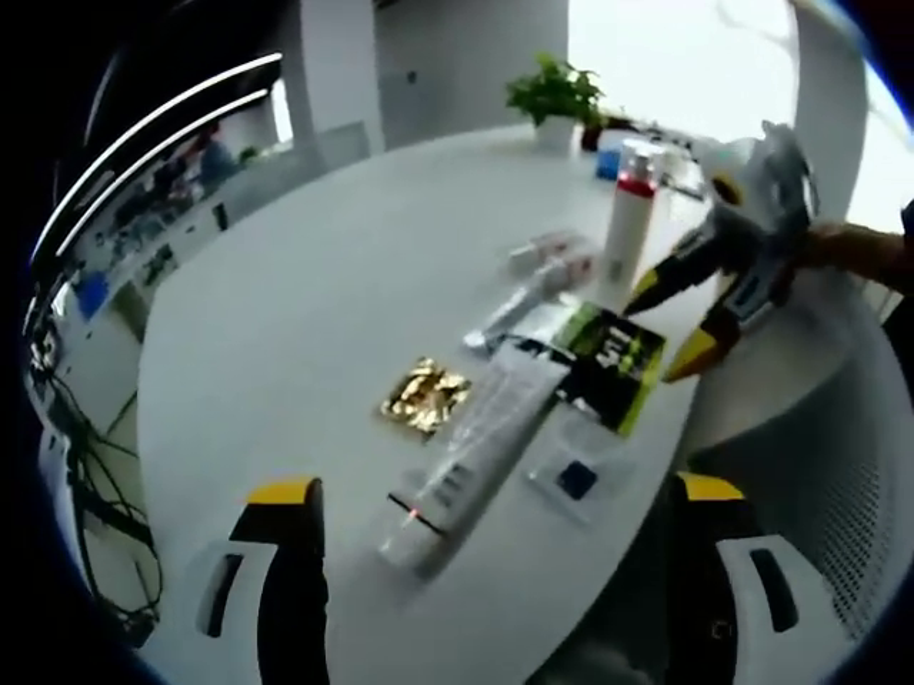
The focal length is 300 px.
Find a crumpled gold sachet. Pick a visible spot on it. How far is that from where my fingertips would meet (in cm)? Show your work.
Where the fingertips would meet: at (479, 468), depth ~ 12.4 cm
Crumpled gold sachet: at (424, 396), depth ~ 23.6 cm
Ahead = object depth - fingertip depth = 23.6 - 12.4 = 11.2 cm
Right of the fingertips ~ -4.6 cm
Down from the fingertips ~ -1.5 cm
Straight-line distance = sqrt(ahead**2 + right**2 + down**2) = sqrt(11.2**2 + (-4.6)**2 + (-1.5)**2) = 12.2 cm
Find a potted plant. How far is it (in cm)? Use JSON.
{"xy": [554, 100], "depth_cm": 70.4}
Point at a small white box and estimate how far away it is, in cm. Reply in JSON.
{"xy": [543, 250], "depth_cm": 33.5}
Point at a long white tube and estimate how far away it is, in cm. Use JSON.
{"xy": [471, 464], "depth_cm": 17.3}
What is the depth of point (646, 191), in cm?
22.1
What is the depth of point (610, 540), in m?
0.156
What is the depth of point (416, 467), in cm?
17.0
